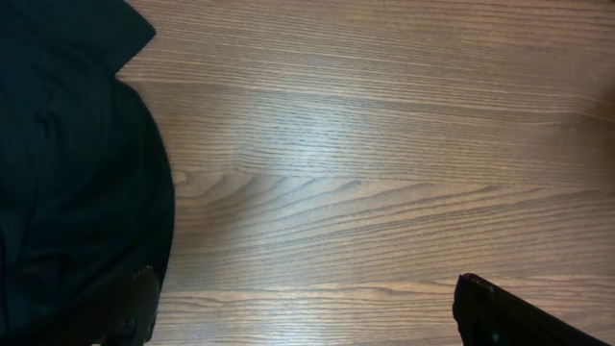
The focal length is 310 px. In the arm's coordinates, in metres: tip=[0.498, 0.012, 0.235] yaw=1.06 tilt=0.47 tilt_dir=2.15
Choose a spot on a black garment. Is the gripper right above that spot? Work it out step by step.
Black garment: at (88, 205)
Spot straight below the gripper: (255, 197)
Error right in the image ≈ -0.152 m
Error up in the image ≈ -0.004 m
Image right, in the arm's axes = (cos(yaw), sin(yaw)) = (cos(1.06), sin(1.06)) = (0.489, 0.872)
Image up, in the arm's axes = (-sin(yaw), cos(yaw)) = (-0.872, 0.489)
Move = error right * image right + error up * image up = -0.152 * (0.489, 0.872) + (-0.004) * (-0.872, 0.489) = (-0.071, -0.135) m
Goal = tip + move = (0.498, 0.012) + (-0.071, -0.135) = (0.427, -0.123) m
Length of the move = sqrt((-0.071)^2 + (-0.135)^2) = 0.153 m
Lined up (within 0.02 m)? 0.153 >= 0.02, so no
